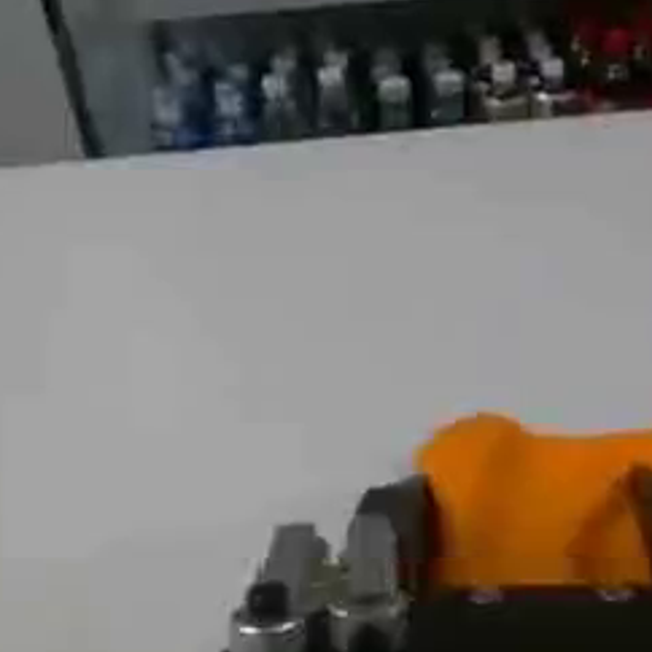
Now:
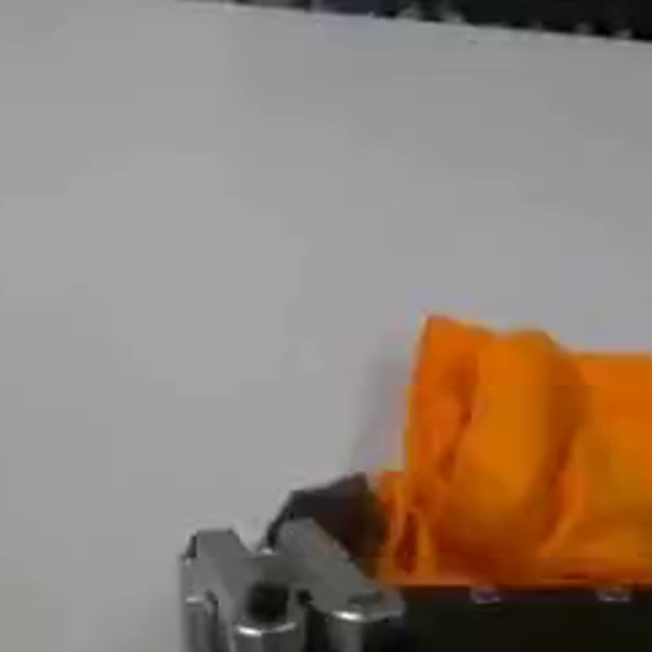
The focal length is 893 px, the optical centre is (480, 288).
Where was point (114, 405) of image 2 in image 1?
out of view
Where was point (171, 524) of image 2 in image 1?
out of view
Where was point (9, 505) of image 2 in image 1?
out of view
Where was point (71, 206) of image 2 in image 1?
out of view
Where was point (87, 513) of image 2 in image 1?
out of view
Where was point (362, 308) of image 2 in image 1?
out of view
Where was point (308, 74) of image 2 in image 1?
[92, 293]
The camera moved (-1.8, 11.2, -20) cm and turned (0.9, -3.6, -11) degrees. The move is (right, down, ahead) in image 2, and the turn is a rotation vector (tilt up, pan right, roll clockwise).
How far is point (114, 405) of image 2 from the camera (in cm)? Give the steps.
In image 1: out of view, so can't triangulate
Depth by eye ≈ 26.6 cm
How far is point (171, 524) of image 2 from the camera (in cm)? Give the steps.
In image 1: out of view, so can't triangulate
Depth by eye ≈ 22.7 cm
